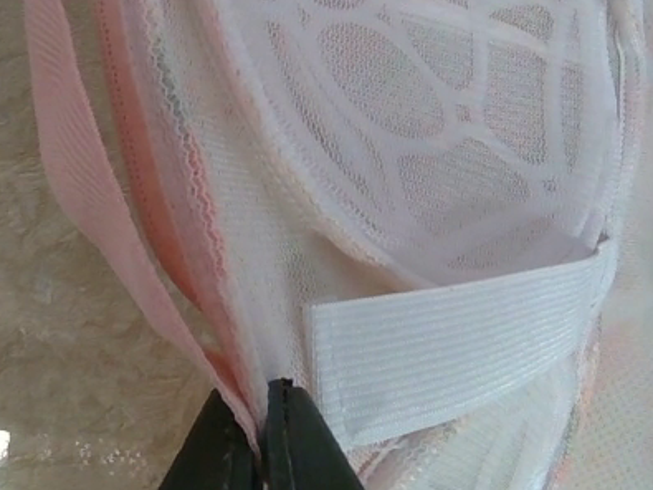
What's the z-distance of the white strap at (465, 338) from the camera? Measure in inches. 6 inches
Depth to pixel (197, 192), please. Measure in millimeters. 104 millimeters
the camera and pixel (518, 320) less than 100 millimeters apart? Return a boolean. false
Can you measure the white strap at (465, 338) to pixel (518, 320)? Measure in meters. 0.03 meters
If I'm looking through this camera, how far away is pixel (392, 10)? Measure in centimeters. 18 centimeters
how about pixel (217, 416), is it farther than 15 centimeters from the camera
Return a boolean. false
